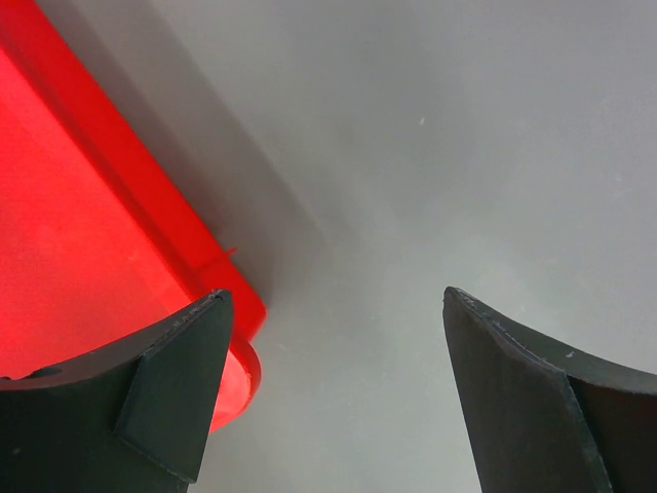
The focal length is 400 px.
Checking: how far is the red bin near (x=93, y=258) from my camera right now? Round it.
~24 centimetres
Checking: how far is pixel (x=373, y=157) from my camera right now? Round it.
~20 centimetres
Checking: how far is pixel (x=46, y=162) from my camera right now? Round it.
~23 centimetres
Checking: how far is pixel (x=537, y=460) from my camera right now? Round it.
~8 centimetres
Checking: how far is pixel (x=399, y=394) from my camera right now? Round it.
~24 centimetres
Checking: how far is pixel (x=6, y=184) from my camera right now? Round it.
~24 centimetres
